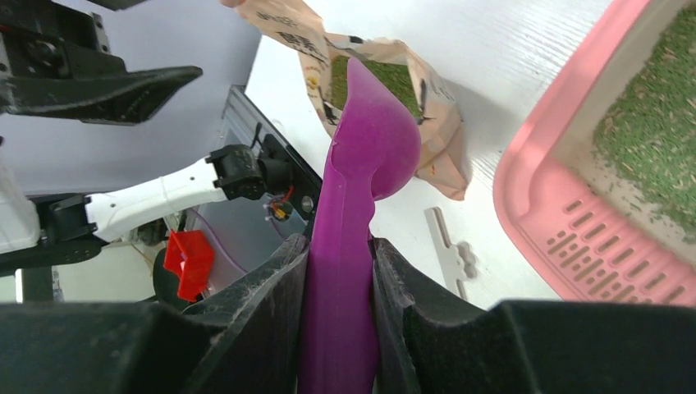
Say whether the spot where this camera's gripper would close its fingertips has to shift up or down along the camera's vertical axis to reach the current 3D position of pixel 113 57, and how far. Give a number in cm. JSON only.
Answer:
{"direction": "up", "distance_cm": 13.6}

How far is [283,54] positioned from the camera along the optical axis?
0.68 m

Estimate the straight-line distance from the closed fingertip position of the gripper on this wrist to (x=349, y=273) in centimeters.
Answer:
3.7

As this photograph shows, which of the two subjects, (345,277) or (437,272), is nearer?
(345,277)

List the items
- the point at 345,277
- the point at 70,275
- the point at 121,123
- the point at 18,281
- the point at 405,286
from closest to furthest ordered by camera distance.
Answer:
the point at 405,286
the point at 345,277
the point at 121,123
the point at 18,281
the point at 70,275

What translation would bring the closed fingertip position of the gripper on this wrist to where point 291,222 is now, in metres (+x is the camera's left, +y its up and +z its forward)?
(0.102, -0.036, 0.547)

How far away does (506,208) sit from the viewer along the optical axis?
1.030 ft

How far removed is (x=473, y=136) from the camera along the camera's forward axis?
0.43 m

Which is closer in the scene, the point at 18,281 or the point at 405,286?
the point at 405,286

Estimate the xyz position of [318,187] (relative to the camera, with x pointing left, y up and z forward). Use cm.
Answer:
(4.8, 1.4, 62.4)

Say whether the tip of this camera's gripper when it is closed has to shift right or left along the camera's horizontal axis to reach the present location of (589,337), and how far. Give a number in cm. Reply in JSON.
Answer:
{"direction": "right", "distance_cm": 2.5}

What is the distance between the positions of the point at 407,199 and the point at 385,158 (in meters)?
0.34

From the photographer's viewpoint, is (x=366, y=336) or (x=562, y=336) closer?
(x=562, y=336)

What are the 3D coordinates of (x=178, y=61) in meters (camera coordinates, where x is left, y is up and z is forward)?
(0.342, 0.273, 0.720)

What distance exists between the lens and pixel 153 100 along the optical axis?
29.1 centimetres

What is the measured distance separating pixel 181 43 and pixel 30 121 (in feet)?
0.99

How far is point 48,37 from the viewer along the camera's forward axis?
25.5cm

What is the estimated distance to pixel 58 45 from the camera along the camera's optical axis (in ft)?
0.86

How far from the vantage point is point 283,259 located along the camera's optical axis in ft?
0.36

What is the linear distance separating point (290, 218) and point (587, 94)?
0.55 metres

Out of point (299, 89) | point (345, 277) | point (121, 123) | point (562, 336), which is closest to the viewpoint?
point (562, 336)

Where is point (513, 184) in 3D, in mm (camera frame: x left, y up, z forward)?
(-145, 10, 304)

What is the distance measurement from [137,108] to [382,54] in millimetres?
215

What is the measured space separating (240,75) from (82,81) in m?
0.62

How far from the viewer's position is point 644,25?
0.918 feet

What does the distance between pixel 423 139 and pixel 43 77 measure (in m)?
0.31

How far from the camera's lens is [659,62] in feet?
0.98
